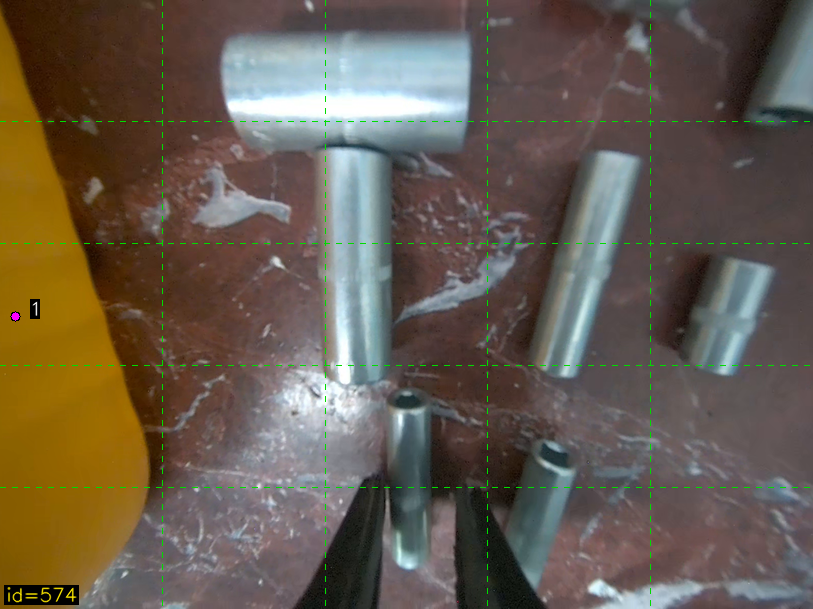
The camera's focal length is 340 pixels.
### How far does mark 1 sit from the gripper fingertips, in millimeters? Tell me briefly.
Measured from the fingertips, mark 1 is 102 mm away.

